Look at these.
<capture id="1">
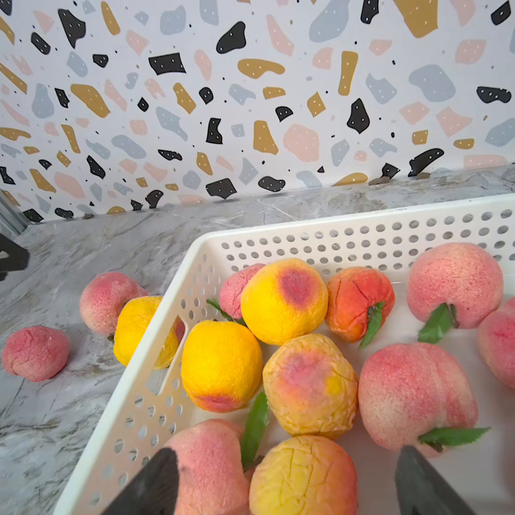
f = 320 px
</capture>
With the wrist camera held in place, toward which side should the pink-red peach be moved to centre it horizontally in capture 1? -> left
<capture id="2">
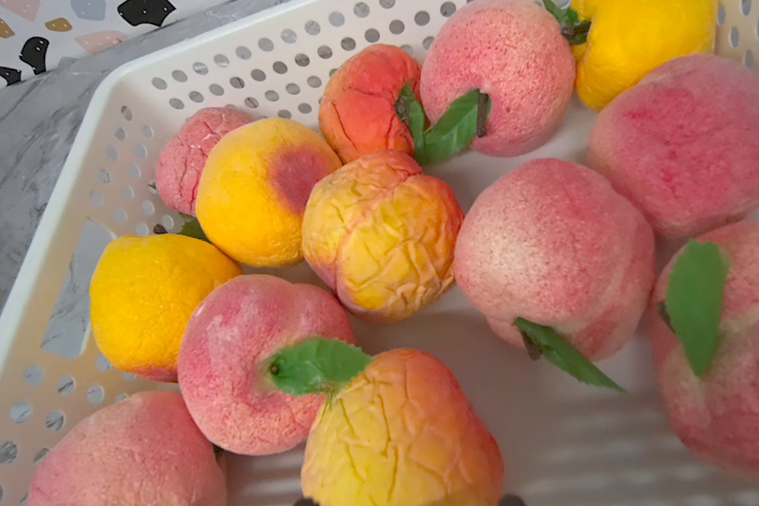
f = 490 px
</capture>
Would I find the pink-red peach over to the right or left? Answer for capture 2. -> left
